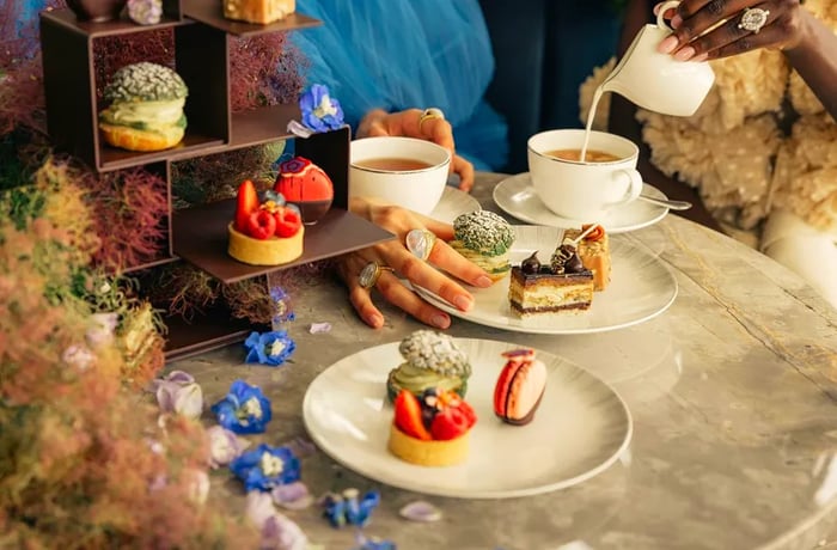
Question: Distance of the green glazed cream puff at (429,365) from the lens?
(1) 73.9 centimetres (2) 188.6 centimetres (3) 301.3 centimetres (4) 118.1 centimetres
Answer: 4

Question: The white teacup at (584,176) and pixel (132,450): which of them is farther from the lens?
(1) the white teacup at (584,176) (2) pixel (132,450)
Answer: 1

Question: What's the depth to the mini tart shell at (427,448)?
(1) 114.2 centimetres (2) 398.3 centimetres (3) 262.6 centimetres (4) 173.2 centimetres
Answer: 1

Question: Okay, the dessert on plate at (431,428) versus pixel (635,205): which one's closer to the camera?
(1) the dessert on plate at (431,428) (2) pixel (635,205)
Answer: 1

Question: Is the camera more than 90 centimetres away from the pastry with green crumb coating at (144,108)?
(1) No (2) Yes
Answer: 2

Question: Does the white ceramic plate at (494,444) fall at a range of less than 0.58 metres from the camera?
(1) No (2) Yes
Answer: 1

